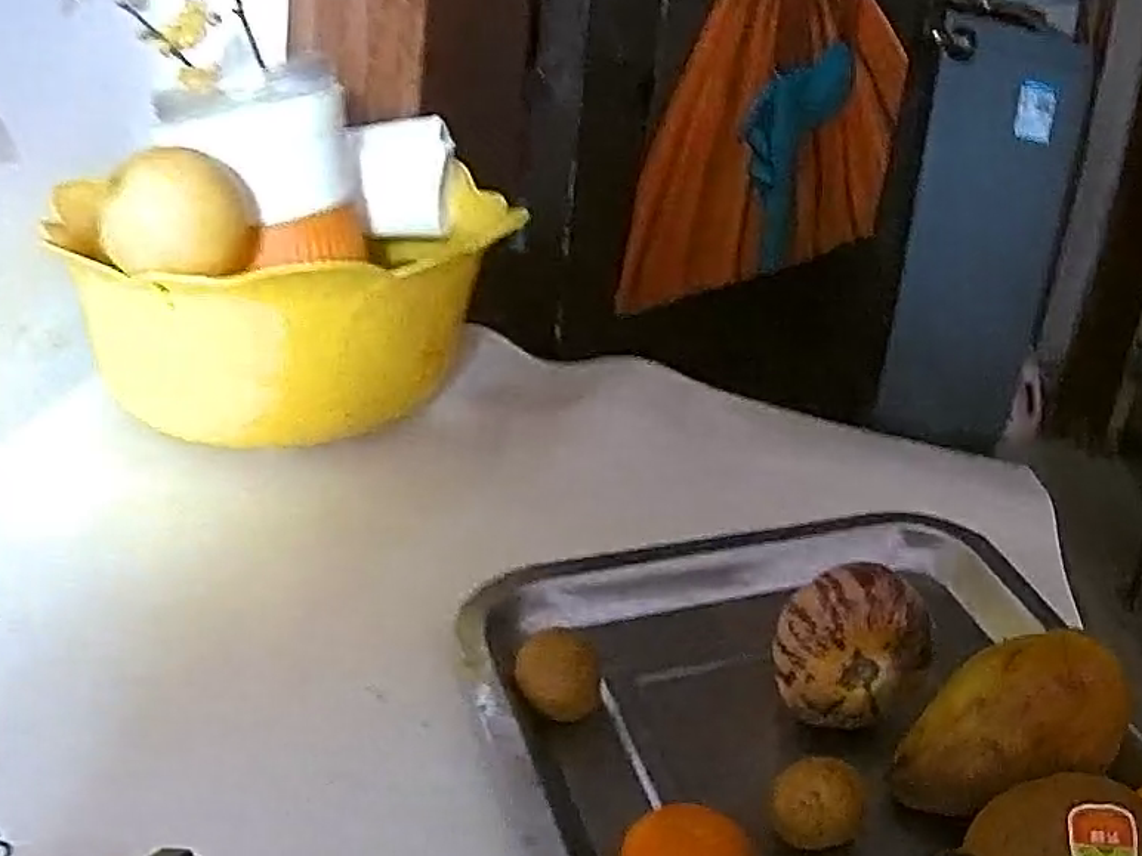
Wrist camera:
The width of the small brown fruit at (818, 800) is 1.0 inches.
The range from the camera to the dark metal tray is 14.6 inches.
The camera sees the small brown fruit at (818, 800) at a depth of 11.2 inches.
